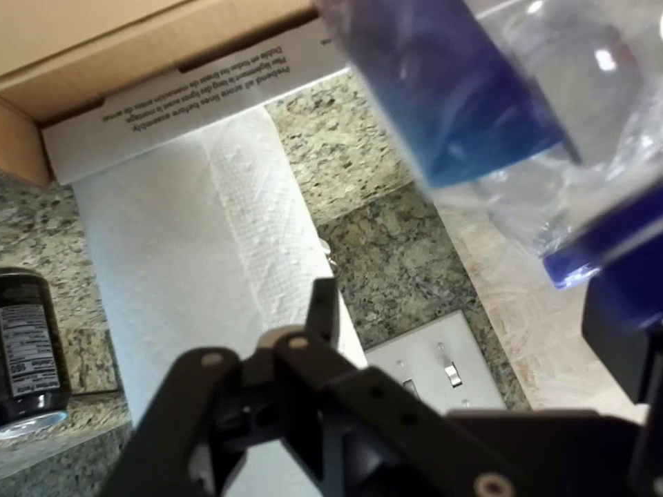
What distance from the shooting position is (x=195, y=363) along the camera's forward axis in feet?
0.358

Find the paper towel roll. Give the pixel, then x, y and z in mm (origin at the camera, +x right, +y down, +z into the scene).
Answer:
[195, 214], at (-69, -17, 265)

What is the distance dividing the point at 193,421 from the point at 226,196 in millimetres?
190

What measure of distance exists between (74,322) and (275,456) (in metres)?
0.437

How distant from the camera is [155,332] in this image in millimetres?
257

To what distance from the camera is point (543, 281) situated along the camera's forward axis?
1.434 feet

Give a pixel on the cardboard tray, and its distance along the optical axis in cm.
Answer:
(88, 152), 27.4 cm

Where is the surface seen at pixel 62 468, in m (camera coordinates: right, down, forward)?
(-0.316, 0.260, 0.626)

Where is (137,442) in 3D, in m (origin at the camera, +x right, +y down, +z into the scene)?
(-0.033, 0.033, 0.089)

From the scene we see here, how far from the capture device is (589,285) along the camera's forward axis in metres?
0.152

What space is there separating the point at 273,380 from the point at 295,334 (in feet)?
0.039

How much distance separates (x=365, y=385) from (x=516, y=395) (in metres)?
0.436

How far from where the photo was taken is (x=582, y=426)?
9.0 centimetres

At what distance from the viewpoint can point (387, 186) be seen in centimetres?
53.9

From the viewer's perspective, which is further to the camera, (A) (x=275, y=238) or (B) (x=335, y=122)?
(B) (x=335, y=122)

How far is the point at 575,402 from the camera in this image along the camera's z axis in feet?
1.382

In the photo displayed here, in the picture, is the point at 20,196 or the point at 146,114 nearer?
the point at 146,114

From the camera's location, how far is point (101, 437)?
2.018 ft

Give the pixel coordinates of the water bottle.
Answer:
[501,134]

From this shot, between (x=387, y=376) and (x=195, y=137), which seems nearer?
(x=387, y=376)
